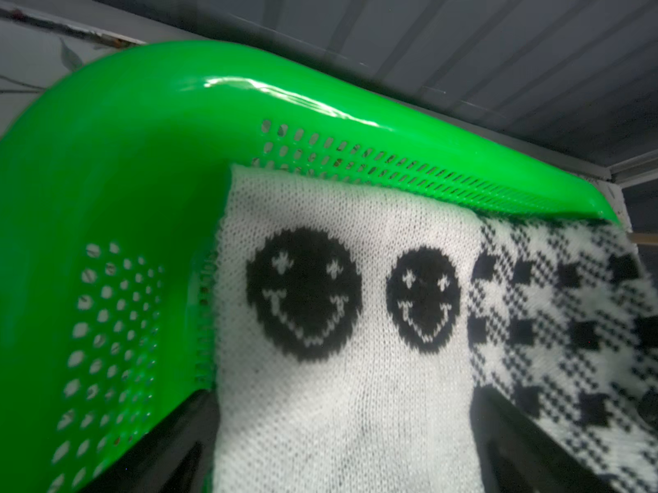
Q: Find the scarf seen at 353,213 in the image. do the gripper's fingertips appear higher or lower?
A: lower
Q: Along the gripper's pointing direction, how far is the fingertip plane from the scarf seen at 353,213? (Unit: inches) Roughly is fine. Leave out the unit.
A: 3
